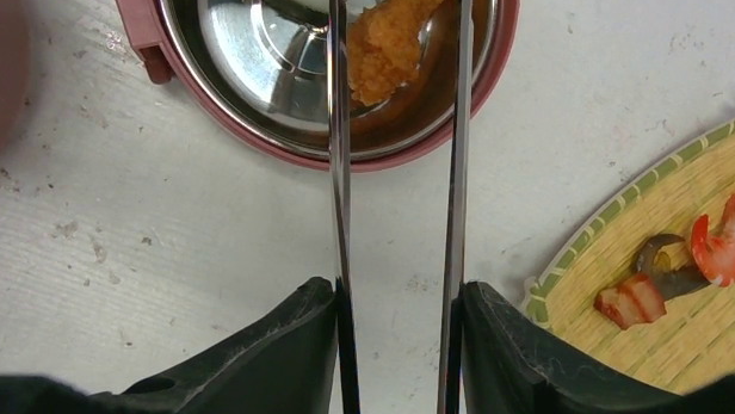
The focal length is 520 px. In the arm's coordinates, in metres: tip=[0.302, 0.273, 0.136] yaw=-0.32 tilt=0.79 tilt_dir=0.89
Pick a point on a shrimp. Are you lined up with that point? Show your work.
Shrimp: pixel (726, 241)
Spot straight below the gripper: (318, 223)
Gap right in the image ≈ 0.266 m
Gap up in the image ≈ -0.024 m
Image right, in the arm's axes = (cos(yaw), sin(yaw)) = (cos(-0.32), sin(-0.32)) = (0.949, -0.315)
Image up, in the arm's axes = (-sin(yaw), cos(yaw)) = (0.315, 0.949)
Move = gap right * image right + gap up * image up = 0.266 * (0.949, -0.315) + (-0.024) * (0.315, 0.949) = (0.245, -0.107) m
Goal = tip + move = (0.302, 0.273) + (0.245, -0.107) = (0.547, 0.166) m
Length of the move = sqrt(0.245^2 + (-0.107)^2) = 0.267 m
Lined up (within 0.02 m)? 0.267 >= 0.02, so no
